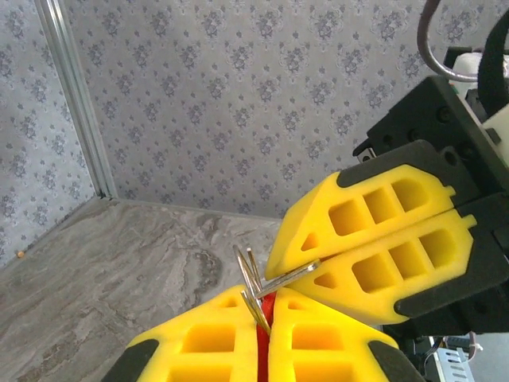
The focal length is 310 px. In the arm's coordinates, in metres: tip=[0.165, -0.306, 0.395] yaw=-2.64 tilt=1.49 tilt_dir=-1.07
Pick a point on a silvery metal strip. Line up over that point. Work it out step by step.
Silvery metal strip: at (292, 274)
Going straight down, the gripper lands: below the image
Gap right in the image ≈ 0.010 m
Gap up in the image ≈ 0.007 m
Image right, in the arm's axes = (cos(yaw), sin(yaw)) = (cos(-2.64), sin(-2.64)) = (-0.877, -0.481)
Image up, in the arm's axes = (-sin(yaw), cos(yaw)) = (0.481, -0.877)
Move = gap right * image right + gap up * image up = 0.010 * (-0.877, -0.481) + 0.007 * (0.481, -0.877) = (-0.005, -0.011) m
New position = tip + move = (0.165, -0.306) + (-0.005, -0.011) = (0.160, -0.317) m
Length of the move = sqrt((-0.005)^2 + (-0.011)^2) = 0.012 m
Lined up before moving (within 0.02 m)? 0.012 < 0.02, so yes
